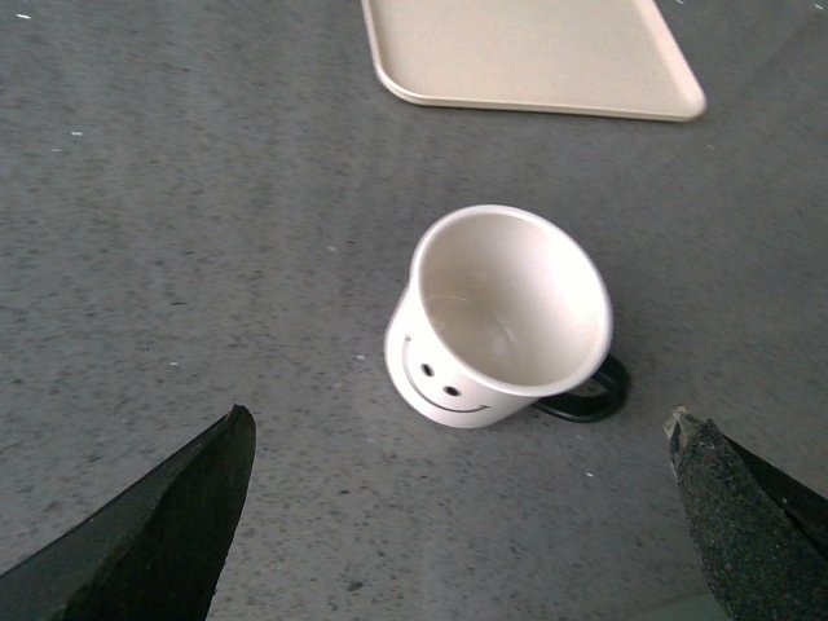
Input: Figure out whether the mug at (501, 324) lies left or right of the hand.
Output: right
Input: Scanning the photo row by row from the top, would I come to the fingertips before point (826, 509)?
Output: yes
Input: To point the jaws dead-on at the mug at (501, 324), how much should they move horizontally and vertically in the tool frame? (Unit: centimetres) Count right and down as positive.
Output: [4.6, 9.3]
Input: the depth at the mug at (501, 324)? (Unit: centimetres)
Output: 31.8
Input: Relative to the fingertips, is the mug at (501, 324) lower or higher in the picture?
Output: higher
